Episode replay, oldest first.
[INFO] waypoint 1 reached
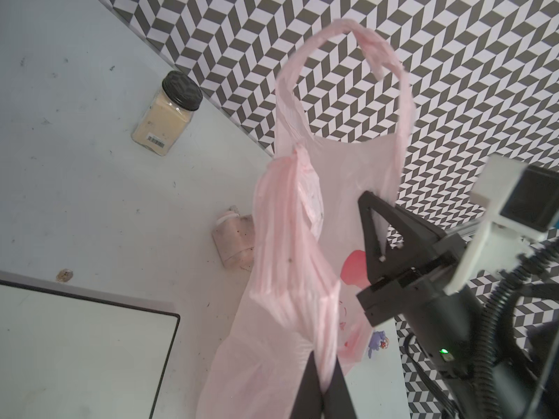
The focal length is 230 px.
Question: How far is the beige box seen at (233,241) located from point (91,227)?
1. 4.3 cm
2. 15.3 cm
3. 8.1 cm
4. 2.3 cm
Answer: 2. 15.3 cm

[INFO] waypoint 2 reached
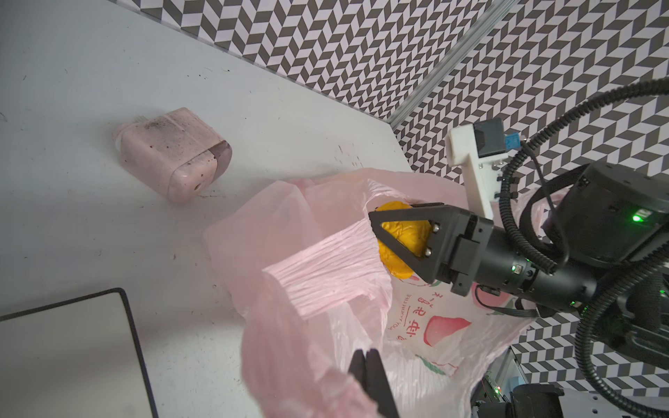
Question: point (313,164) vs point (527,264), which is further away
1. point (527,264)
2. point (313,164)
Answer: 2. point (313,164)

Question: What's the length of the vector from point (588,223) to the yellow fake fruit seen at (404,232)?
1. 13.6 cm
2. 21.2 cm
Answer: 1. 13.6 cm

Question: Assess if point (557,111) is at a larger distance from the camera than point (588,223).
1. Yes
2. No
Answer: 1. Yes

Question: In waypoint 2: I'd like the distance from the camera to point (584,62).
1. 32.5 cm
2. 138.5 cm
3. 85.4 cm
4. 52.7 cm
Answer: 4. 52.7 cm

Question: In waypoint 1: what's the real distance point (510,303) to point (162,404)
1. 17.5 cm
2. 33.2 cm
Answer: 2. 33.2 cm

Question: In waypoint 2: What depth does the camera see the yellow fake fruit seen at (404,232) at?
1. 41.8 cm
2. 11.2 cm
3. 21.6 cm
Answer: 3. 21.6 cm

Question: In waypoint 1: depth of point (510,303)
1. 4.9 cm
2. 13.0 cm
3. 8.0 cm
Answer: 2. 13.0 cm

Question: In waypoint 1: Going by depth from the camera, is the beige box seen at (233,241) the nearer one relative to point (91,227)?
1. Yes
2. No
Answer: 2. No

